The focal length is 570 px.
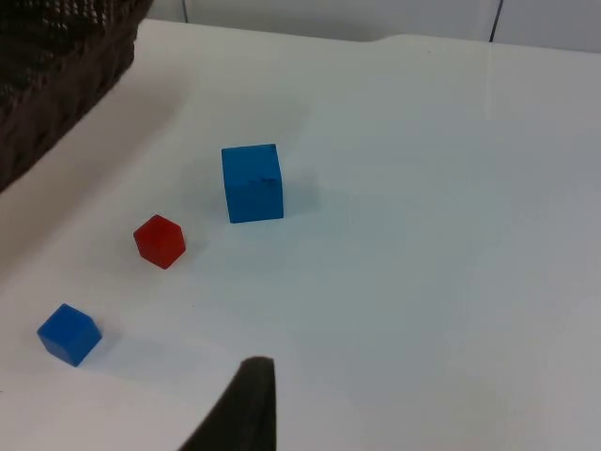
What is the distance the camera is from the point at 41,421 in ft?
1.307

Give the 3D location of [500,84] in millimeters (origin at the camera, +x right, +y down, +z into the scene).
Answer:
(229, -180, 658)

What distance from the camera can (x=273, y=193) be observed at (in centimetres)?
49.6

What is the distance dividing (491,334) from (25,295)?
1.216ft

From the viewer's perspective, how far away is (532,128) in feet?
1.983

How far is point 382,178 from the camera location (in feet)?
1.829

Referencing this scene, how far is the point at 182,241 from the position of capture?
490mm

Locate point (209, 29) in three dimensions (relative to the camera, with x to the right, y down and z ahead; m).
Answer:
(-0.115, -0.272, 0.739)

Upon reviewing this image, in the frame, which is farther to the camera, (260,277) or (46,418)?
(260,277)

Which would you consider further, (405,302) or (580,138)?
(580,138)

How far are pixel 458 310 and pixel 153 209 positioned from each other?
0.935 feet

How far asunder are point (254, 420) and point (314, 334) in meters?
0.355

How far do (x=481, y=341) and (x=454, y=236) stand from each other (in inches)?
4.22

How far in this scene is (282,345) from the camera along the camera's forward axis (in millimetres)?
436

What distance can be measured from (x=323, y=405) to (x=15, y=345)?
237mm

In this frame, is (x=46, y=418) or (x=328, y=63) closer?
(x=46, y=418)

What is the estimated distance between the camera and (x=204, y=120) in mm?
617

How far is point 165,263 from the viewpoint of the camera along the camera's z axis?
0.483 m

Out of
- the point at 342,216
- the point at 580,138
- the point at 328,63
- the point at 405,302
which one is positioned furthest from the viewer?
the point at 328,63

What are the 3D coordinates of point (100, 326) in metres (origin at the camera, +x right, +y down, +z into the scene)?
(-0.155, 0.066, 0.448)

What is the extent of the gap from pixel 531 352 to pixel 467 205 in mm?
156

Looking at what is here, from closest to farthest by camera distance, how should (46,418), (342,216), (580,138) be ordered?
(46,418) < (342,216) < (580,138)

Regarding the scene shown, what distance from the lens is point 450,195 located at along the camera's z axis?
0.540 meters
